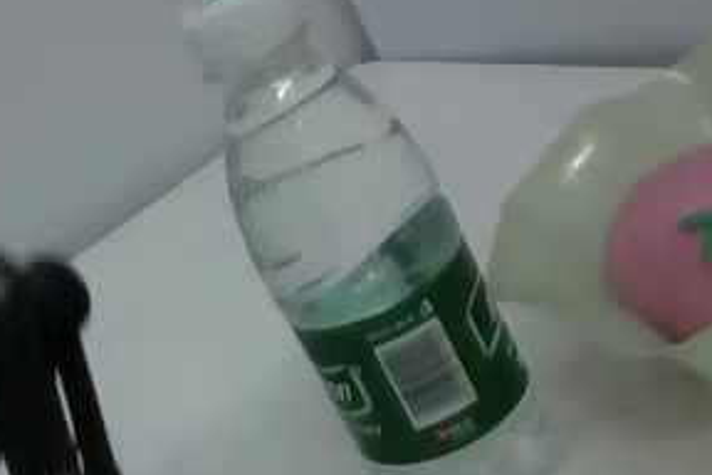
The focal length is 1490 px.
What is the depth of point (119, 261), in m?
0.838
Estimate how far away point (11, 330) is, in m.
0.299
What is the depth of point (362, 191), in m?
0.419
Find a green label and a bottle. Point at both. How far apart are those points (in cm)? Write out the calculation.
Green label: at (426, 374), depth ≈ 43.7 cm
Bottle: at (359, 251), depth ≈ 42.3 cm
Difference across the image ≈ 4.1 cm
Depth difference = 43.7 − 42.3 = 1.4 cm
Straight-line distance = √(difference across the image² + depth difference²) = √(4.1² + 1.4²) = 4.3 cm
